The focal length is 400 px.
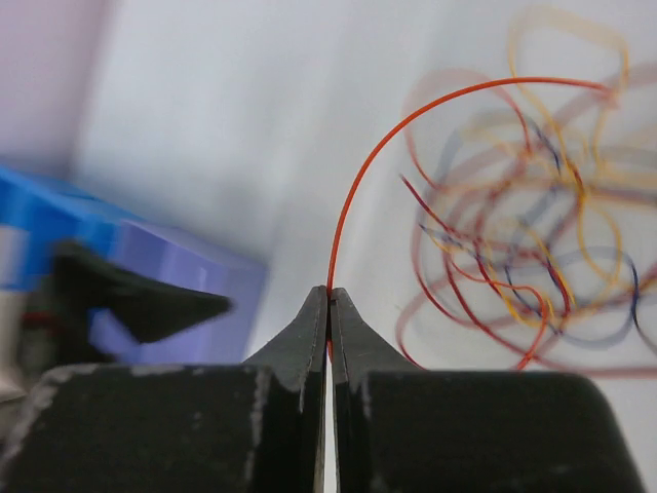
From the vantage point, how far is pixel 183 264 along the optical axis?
507 mm

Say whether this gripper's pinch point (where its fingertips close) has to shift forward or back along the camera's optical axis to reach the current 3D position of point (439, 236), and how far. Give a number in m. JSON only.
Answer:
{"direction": "forward", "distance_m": 0.214}

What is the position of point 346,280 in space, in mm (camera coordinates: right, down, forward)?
(13, 32, 404)

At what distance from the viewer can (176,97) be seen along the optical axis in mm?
532

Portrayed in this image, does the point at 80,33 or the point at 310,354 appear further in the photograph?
the point at 80,33

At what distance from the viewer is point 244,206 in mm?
469

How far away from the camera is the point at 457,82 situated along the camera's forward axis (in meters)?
0.36

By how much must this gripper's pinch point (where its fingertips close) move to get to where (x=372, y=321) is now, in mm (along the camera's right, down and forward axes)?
(39, 54, 241)

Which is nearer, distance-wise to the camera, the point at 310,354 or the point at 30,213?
the point at 310,354

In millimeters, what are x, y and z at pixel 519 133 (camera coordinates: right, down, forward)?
(158, -98, 336)

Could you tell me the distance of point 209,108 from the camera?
0.50m

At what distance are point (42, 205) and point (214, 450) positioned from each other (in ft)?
1.98

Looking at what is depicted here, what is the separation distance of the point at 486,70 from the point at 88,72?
0.63 meters

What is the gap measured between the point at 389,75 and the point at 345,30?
0.252 feet

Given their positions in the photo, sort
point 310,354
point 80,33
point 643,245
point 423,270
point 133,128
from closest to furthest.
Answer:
point 310,354 < point 643,245 < point 423,270 < point 133,128 < point 80,33

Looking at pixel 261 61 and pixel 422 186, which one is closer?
pixel 422 186

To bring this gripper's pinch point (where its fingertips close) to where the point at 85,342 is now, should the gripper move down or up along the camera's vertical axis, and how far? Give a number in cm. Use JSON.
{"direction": "down", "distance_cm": 3.8}

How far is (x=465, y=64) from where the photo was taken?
359mm

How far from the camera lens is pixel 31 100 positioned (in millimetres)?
602

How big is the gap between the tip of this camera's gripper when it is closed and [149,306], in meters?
0.18

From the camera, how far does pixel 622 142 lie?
0.30m

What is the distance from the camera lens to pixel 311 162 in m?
0.43

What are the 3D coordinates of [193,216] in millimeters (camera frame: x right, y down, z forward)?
(-176, -42, 507)

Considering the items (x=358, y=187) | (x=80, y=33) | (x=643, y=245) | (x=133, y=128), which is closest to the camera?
(x=643, y=245)

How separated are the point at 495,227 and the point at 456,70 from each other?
0.486 ft

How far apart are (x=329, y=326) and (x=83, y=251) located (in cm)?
21.6

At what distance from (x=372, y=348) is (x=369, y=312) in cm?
30.9
